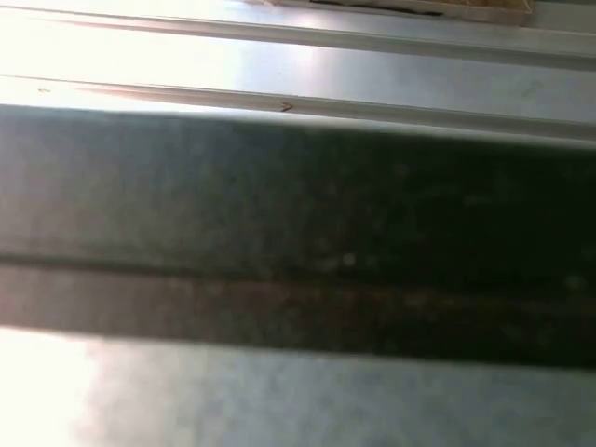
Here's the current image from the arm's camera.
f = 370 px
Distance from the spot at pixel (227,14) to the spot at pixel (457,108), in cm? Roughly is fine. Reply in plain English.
The real-world distance between the spot at pixel (457,108) and the spot at pixel (227,14) is approximately 14 cm.

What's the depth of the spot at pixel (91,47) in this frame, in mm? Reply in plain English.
From where the picture was taken, the spot at pixel (91,47) is about 201 mm away.

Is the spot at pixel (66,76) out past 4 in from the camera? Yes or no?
yes

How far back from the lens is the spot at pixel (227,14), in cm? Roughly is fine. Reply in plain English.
Seen from the camera, the spot at pixel (227,14) lies at a depth of 20 cm.

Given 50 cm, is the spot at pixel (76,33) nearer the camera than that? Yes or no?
yes

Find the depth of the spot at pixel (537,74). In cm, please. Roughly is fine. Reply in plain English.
From the viewpoint of this photo, the spot at pixel (537,74) is 20 cm away.

